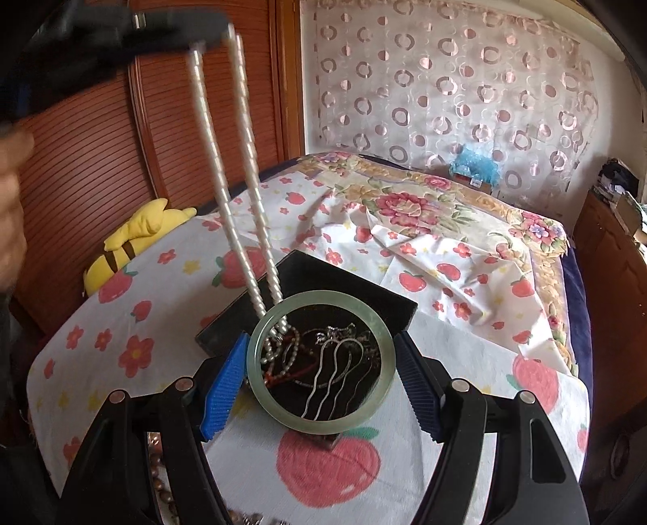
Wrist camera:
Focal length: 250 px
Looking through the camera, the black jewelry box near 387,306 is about 19.8 cm away.
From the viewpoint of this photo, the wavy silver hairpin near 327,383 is 18.7 cm away.
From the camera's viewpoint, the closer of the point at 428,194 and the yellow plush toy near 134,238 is the yellow plush toy near 134,238.
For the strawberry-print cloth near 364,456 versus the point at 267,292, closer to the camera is the strawberry-print cloth near 364,456.
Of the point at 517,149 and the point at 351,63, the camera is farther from the point at 351,63.
